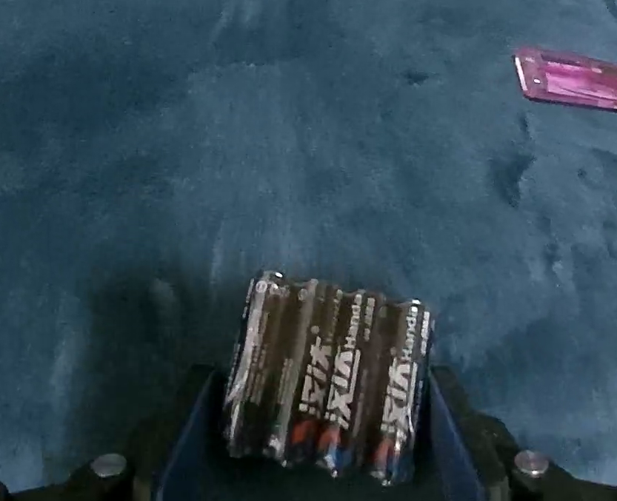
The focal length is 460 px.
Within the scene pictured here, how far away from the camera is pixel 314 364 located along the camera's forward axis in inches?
4.19

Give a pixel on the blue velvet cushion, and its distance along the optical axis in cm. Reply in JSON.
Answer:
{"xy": [32, 138], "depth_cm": 12.5}

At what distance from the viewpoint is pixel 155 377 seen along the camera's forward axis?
0.111 m

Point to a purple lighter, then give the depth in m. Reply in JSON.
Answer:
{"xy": [587, 81], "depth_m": 0.151}

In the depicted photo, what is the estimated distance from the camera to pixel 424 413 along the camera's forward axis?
109mm

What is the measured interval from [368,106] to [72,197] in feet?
0.314

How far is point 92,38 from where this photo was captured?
137 millimetres

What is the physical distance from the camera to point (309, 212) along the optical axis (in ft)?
0.421

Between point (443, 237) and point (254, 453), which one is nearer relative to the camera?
point (254, 453)

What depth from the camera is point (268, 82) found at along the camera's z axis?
0.139 meters

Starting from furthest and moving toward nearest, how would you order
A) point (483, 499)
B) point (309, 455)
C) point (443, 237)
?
point (443, 237)
point (309, 455)
point (483, 499)

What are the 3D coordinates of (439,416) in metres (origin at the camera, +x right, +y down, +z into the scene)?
(0.030, 0.038, 0.097)

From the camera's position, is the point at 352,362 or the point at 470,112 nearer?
the point at 352,362

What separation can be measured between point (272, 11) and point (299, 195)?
2.91 inches

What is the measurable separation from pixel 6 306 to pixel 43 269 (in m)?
0.016

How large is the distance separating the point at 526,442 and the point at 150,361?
109 millimetres

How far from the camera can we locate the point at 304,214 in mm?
128

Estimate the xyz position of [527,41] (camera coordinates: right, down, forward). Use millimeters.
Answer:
(91, -88, 161)

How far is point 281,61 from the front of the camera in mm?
142
